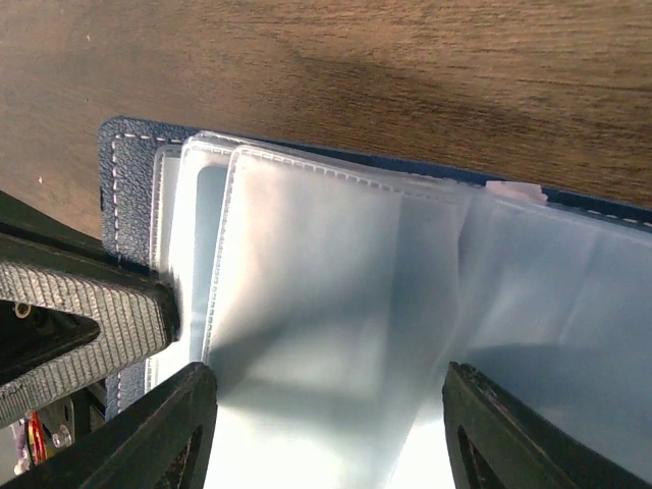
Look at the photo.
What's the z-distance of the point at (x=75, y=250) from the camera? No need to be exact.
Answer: 0.09m
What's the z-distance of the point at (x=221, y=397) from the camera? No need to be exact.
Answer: 0.10m
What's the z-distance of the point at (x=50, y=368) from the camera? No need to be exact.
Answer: 0.09m
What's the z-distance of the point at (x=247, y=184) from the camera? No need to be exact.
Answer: 0.08m
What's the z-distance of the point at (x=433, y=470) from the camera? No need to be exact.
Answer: 0.10m
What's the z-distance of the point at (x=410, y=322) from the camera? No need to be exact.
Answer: 0.09m
